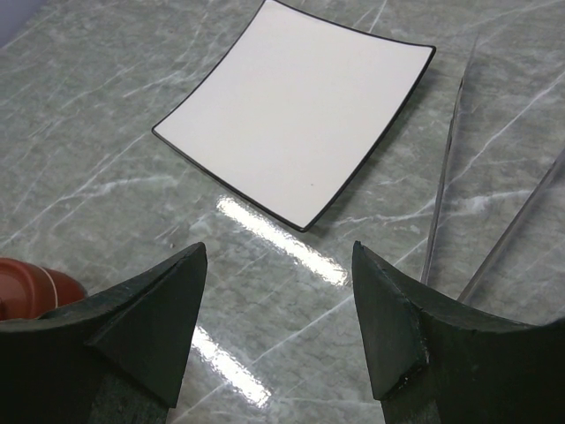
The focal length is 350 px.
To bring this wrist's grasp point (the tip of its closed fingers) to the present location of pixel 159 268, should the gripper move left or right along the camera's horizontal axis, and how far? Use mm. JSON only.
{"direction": "left", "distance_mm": 37}

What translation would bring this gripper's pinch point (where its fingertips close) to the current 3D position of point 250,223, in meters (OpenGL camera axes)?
(-0.032, 0.005, -0.184)

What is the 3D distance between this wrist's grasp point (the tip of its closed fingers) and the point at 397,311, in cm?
7.3

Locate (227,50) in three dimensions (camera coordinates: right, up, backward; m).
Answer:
(-0.076, 0.197, -0.427)

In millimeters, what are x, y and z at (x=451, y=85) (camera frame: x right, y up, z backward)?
(157, 120, -332)

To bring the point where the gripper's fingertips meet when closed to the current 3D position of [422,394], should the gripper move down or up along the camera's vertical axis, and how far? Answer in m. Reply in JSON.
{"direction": "down", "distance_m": 0.020}

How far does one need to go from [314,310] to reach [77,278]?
0.26 meters

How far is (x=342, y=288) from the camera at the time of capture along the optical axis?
29.0 centimetres

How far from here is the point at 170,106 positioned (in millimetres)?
418

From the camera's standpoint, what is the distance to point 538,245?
264 mm

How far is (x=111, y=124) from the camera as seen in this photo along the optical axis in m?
0.43

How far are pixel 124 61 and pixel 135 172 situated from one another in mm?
187

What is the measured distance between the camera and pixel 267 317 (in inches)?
11.69

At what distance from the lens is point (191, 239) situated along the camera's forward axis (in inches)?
13.52

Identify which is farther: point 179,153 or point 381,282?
point 179,153

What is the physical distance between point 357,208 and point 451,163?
9.1cm

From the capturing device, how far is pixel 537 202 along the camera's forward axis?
0.904 feet

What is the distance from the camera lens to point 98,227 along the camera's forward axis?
0.38m

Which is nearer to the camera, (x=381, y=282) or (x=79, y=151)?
(x=381, y=282)

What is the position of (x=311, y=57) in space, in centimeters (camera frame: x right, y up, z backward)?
(2.3, 16.1, -36.6)

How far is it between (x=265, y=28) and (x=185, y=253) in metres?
0.35

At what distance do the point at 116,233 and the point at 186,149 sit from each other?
4.65 inches

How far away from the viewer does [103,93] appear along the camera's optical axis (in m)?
0.46

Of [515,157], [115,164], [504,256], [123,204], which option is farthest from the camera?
[115,164]

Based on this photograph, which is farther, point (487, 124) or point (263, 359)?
point (487, 124)

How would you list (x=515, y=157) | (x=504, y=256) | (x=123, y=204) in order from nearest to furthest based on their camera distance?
(x=504, y=256) → (x=515, y=157) → (x=123, y=204)
